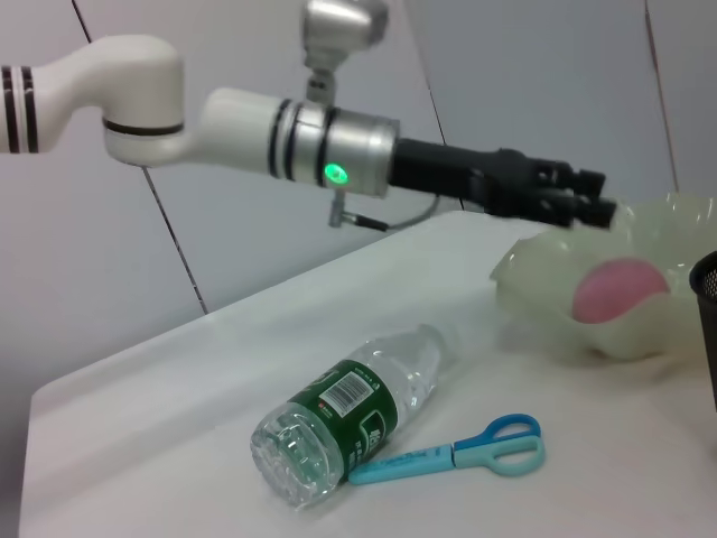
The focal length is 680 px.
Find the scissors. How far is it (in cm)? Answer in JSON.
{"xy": [478, 451], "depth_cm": 41.6}
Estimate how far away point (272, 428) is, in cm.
41.6
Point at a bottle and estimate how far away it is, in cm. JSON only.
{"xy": [307, 445], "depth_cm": 40.8}
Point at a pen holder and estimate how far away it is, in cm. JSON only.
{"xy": [700, 283], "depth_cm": 33.1}
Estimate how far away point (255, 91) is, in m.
0.867
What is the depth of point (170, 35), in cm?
80.8
